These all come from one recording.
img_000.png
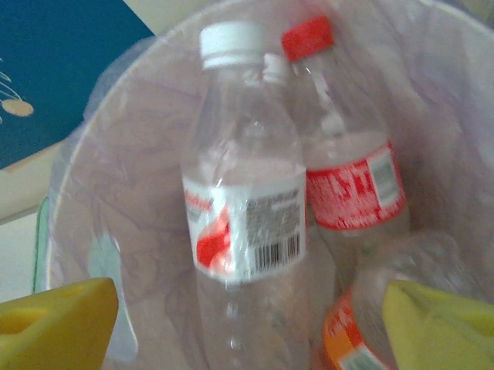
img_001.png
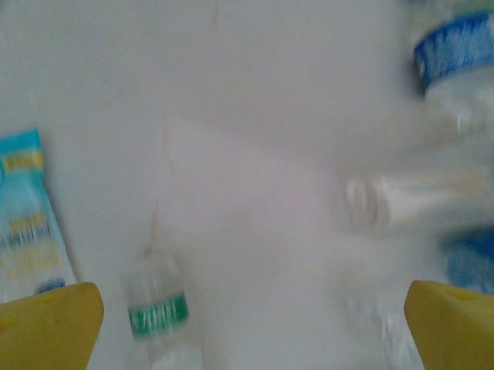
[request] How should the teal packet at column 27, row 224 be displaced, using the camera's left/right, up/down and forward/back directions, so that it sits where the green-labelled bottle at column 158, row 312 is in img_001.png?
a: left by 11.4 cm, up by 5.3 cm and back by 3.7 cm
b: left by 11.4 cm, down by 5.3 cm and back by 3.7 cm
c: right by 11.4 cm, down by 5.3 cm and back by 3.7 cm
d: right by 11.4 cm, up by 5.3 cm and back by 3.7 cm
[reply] c
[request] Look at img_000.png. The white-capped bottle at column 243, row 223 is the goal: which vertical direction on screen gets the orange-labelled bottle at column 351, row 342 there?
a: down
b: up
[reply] b
